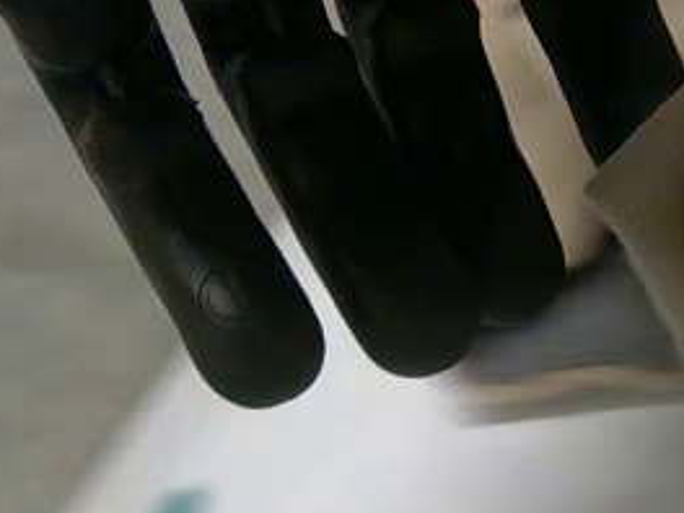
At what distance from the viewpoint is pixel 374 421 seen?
0.989ft

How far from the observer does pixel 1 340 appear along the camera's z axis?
0.599m

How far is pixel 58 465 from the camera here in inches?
23.58

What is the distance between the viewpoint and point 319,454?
1.036 feet

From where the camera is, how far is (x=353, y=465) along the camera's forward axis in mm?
291

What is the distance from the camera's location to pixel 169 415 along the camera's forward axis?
536 mm

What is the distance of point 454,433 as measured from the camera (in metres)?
0.256

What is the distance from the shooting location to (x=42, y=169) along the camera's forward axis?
62.5 centimetres
